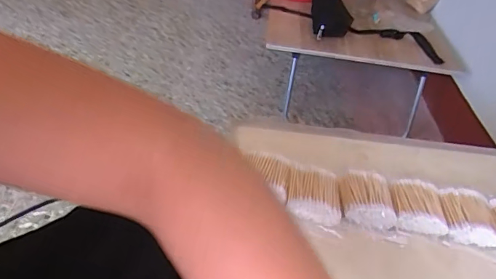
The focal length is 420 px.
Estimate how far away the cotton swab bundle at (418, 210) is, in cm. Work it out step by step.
Opposite edges: (390, 183), (447, 232)
Physical size: about 9.3 cm
Apparent size = sqrt((447 - 390)^2 + (232 - 183)^2) = 75 px
Depth = focal length * physical size / apparent size = 420 * 9.3 / 75 = 52.1 cm
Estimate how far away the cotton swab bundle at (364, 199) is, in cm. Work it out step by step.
Opposite edges: (367, 171), (368, 227)
Physical size: about 6.8 cm
Apparent size = sqrt((368 - 367)^2 + (227 - 171)^2) = 56 px
Depth = focal length * physical size / apparent size = 420 * 6.8 / 56 = 51.0 cm
